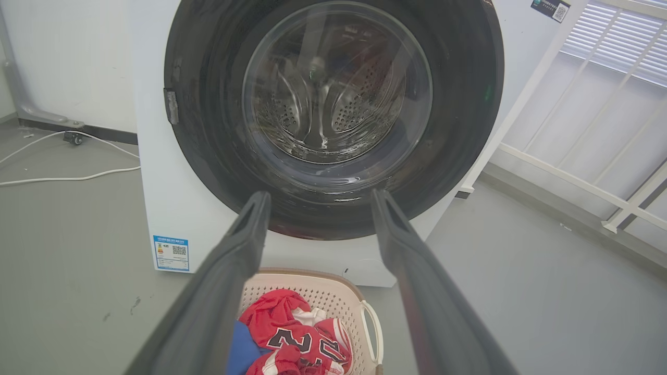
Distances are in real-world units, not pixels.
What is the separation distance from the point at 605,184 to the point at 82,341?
2399 mm

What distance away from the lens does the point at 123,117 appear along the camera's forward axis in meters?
0.944

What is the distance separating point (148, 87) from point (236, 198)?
21.1 centimetres

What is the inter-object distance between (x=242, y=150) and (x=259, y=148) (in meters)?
0.032

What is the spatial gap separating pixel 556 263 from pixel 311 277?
1190 mm

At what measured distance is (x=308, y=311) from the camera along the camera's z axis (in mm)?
576

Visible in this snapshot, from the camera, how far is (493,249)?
1066 mm

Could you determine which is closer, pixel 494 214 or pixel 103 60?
pixel 103 60

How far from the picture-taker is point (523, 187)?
1.630 meters

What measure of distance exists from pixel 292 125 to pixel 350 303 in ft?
1.279

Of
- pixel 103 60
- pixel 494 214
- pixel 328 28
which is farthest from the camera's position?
pixel 494 214

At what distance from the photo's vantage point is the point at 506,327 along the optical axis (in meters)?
0.748

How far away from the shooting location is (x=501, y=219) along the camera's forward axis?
1.300 m

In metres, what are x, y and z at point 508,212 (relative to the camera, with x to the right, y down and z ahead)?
(0.978, 0.172, 1.382)

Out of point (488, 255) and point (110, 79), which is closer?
point (110, 79)

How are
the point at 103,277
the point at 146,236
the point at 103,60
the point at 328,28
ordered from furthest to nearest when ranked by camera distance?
the point at 103,60
the point at 146,236
the point at 103,277
the point at 328,28

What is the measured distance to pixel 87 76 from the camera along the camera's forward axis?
84.5cm

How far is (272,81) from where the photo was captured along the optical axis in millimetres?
405

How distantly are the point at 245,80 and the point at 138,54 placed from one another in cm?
14.2

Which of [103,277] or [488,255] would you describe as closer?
[103,277]

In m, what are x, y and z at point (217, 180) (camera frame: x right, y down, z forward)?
(-0.188, -0.001, 0.426)

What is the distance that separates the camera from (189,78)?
33.6cm

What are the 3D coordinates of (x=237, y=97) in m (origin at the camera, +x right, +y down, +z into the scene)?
(-0.142, -0.128, 0.389)
